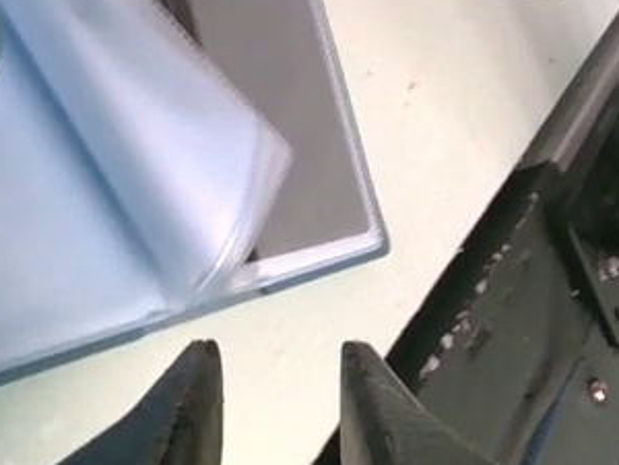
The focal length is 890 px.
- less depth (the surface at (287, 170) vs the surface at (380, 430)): the surface at (380, 430)
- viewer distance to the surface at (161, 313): 19 cm
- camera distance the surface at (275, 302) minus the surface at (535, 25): -18 cm
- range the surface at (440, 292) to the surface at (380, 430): 20 cm
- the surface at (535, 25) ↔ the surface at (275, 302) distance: 24 cm
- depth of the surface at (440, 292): 30 cm
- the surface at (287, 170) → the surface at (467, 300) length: 11 cm
